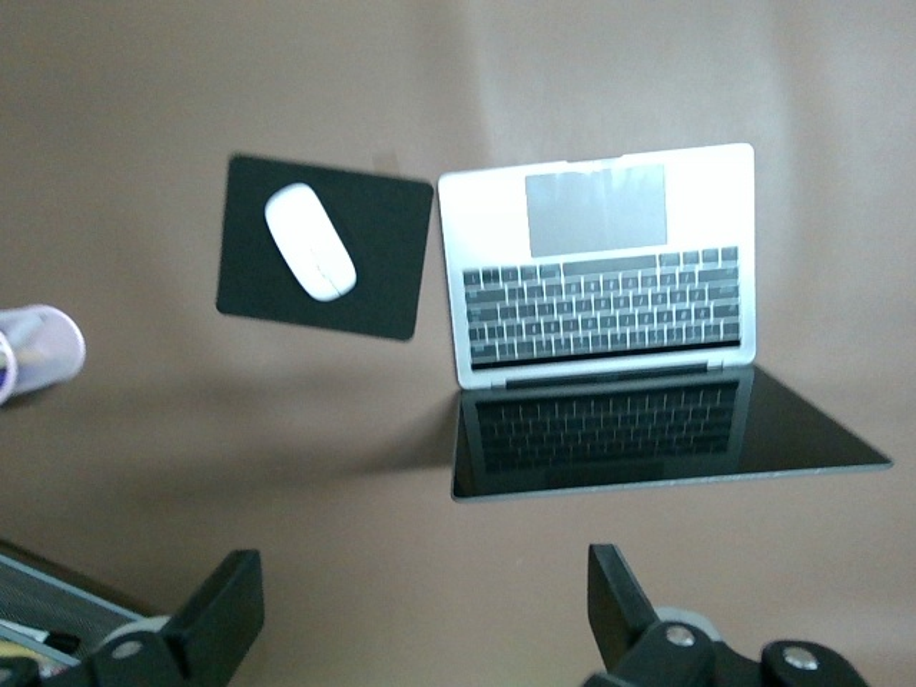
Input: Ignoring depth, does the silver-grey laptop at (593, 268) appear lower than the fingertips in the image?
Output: No
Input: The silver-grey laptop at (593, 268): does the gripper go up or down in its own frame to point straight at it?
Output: Up
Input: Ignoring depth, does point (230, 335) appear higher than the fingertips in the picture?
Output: Yes
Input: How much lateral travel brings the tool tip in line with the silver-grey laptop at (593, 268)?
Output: Right 138 mm
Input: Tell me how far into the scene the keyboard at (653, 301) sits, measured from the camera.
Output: 548 mm
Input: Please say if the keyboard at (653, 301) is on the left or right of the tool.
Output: Right
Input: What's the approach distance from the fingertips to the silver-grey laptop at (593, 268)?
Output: 392 mm
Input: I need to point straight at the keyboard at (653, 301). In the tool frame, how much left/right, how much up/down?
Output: Right 198 mm, up 76 mm
